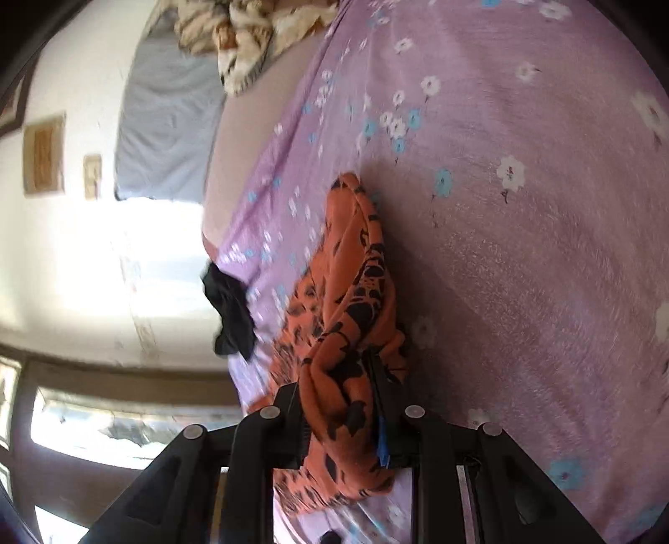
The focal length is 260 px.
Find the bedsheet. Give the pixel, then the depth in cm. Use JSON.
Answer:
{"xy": [523, 251], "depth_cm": 10.2}

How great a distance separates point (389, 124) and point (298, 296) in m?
0.228

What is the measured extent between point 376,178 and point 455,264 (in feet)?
0.416

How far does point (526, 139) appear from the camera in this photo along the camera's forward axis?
0.090 metres

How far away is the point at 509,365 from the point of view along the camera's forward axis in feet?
0.338

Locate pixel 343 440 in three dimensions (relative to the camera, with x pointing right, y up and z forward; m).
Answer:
(0.002, -0.051, 0.079)

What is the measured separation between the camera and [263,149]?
46.0cm

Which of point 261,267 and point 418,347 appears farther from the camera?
point 261,267

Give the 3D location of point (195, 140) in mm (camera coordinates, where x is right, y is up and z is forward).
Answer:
(-389, 416, 523)

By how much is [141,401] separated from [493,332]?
1480 mm

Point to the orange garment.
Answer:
[347,293]

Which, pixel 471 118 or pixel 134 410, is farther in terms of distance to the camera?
pixel 134 410

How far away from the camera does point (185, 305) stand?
1.058 m

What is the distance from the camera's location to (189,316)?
3.631 feet

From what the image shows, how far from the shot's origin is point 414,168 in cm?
17.7

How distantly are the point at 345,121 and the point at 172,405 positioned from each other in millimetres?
1391

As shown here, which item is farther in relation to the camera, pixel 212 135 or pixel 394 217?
pixel 212 135

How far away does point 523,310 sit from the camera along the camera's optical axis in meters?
0.101

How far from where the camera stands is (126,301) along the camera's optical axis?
0.898 meters
